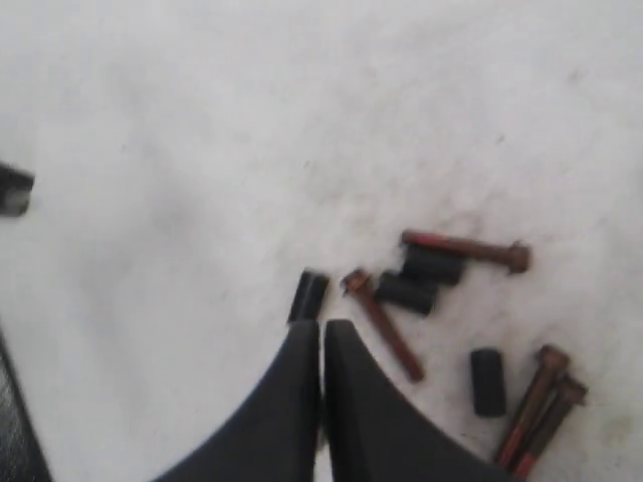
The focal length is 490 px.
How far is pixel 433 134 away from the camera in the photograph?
0.306 metres

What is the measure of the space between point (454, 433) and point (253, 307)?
0.144m

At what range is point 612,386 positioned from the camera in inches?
11.30

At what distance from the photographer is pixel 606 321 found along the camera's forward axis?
289 mm

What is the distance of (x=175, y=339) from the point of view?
0.324 metres

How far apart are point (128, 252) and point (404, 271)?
7.23 inches

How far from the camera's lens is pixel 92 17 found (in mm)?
344

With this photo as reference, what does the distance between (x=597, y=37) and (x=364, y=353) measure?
0.920 feet

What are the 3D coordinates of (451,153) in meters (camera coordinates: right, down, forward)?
(0.080, -0.040, 0.305)

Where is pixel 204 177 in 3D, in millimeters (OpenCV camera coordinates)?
(-78, -27, 328)

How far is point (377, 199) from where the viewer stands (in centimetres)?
31.1

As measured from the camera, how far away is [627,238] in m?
0.289

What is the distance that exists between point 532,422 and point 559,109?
182 millimetres

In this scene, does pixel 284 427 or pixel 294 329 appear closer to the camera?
pixel 284 427

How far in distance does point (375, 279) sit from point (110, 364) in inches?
7.24

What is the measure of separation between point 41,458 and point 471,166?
33.7 centimetres

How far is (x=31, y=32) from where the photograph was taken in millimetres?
351

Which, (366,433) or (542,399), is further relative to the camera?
(542,399)

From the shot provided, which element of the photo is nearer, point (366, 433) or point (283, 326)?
point (366, 433)

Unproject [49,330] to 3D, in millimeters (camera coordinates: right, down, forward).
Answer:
(-184, 76, 337)

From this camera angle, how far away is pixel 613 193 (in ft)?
0.953

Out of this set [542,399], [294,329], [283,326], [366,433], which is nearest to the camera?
[366,433]

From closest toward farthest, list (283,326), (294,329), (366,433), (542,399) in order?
(366,433) → (294,329) → (542,399) → (283,326)
